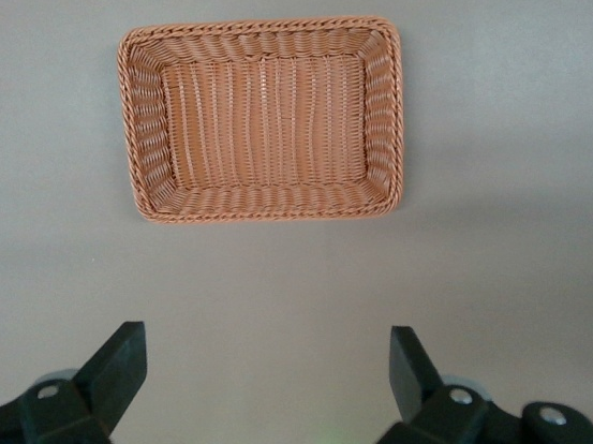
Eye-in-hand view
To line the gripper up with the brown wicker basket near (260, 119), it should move 4 cm left and 12 cm up.
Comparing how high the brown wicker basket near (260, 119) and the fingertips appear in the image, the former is higher.
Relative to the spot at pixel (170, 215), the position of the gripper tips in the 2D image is lower.
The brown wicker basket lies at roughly 57 cm from the camera.
